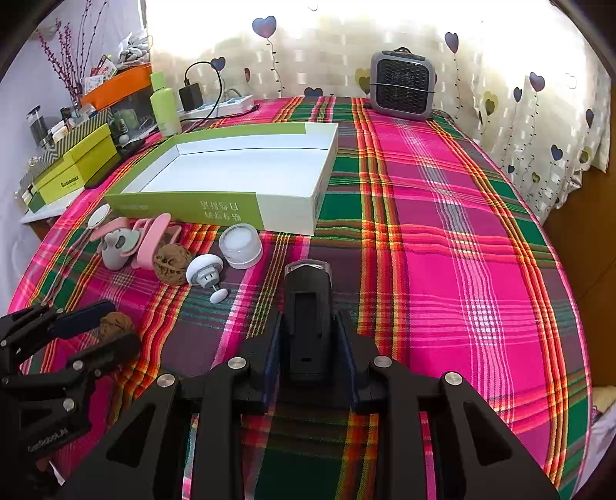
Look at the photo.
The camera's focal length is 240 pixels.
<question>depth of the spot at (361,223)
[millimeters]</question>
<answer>175</answer>
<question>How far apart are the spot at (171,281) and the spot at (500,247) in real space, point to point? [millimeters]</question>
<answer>253</answer>
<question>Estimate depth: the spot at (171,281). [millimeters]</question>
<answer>138</answer>
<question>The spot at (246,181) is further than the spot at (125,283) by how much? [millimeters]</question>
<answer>71</answer>
